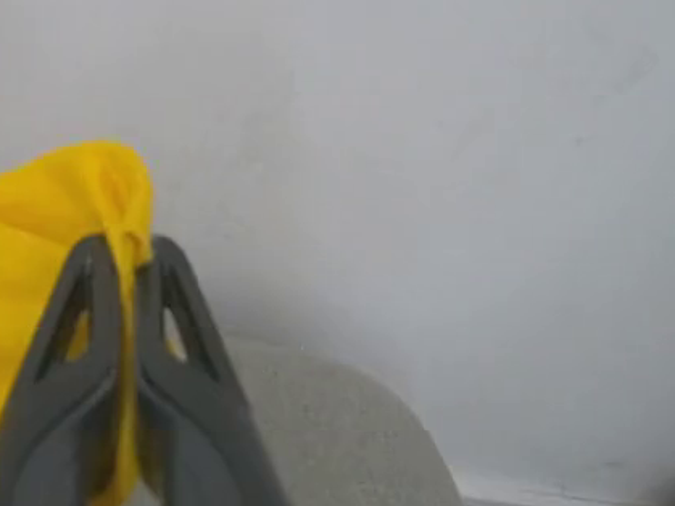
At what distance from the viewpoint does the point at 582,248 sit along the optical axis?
56.1cm

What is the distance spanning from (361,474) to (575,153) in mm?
212

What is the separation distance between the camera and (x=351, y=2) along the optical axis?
0.37 m

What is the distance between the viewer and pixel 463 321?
0.62m

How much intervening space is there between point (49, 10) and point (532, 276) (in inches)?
14.51

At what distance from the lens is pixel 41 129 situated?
40.5 cm

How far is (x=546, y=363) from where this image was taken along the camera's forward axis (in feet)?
2.23

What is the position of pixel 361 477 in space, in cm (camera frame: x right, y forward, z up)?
(0.9, 44.5, -11.6)

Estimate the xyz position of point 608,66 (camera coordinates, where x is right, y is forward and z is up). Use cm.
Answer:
(13.1, 43.4, 9.4)

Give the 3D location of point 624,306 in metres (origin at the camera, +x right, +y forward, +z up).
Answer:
(0.191, 0.626, -0.035)

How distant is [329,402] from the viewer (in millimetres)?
465

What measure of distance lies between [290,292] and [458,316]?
12.4cm

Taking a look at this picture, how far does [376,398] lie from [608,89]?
20.9 centimetres

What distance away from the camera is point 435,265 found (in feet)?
1.83

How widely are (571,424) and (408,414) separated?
0.31 meters

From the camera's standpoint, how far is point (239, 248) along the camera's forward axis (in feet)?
1.69

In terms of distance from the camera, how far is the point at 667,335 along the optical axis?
2.186ft
